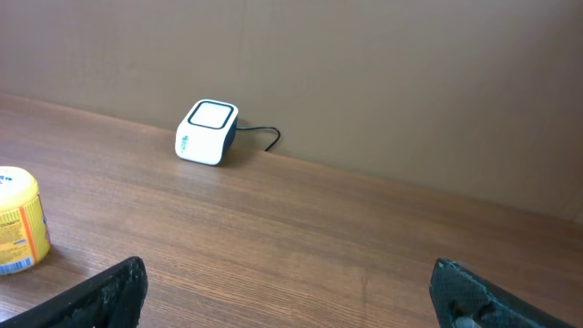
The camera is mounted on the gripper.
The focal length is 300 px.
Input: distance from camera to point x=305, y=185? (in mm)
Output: 543
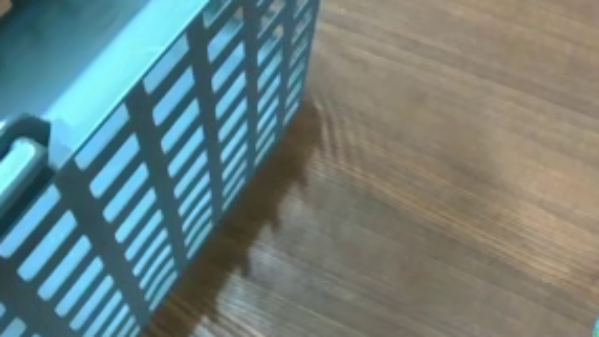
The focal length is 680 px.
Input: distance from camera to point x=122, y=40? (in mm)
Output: 205
